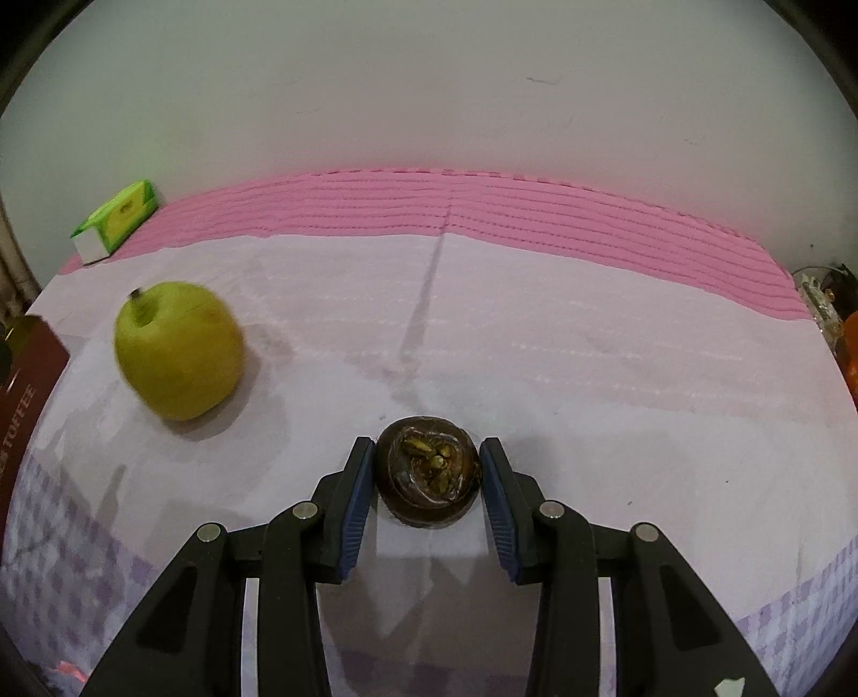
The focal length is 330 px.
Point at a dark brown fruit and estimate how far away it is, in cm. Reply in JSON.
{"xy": [427, 479], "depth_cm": 9.4}
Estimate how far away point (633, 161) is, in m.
0.261
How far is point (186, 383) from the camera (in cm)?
10.2
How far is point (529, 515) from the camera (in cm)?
7.1
